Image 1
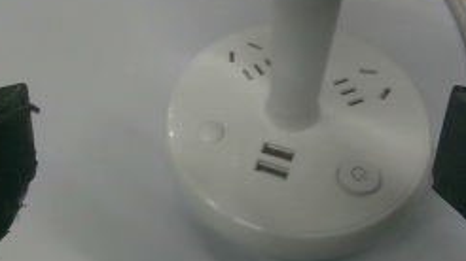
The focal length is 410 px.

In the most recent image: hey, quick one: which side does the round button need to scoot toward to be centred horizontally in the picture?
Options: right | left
left

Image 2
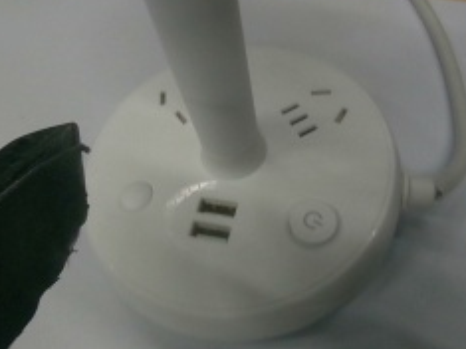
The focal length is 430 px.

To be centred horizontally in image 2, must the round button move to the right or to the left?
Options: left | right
left

